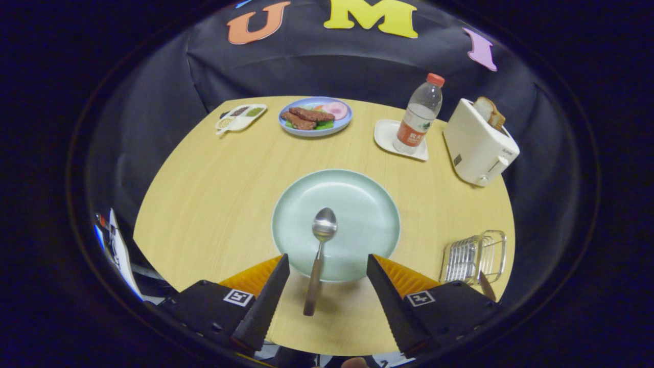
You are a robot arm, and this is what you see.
the spoon located at <319, 250> observed depth (centimetres): 21.4
depth to the plate located at <368, 205> (centimetres): 26.8
d(the spoon located at <319, 250>, the plate located at <368, 205>) (centimetres): 11.6
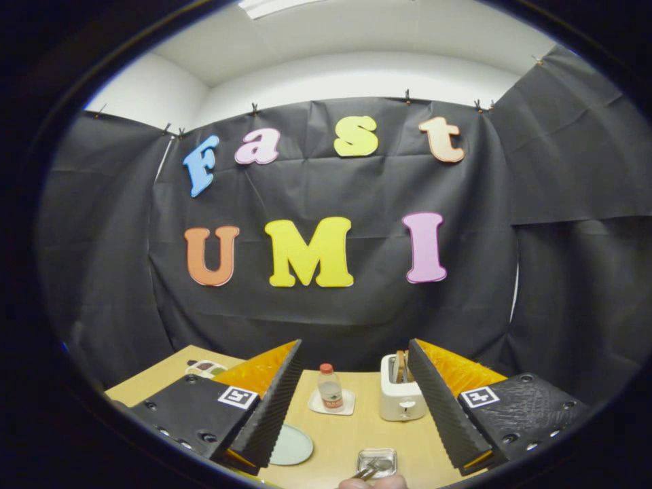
the surface at <250, 381> observed depth (centimetres): 8.4
depth to the surface at <356, 129> (centimetres): 85.1
d(the surface at <371, 209>, the surface at <356, 129>) (centimetres): 44.8
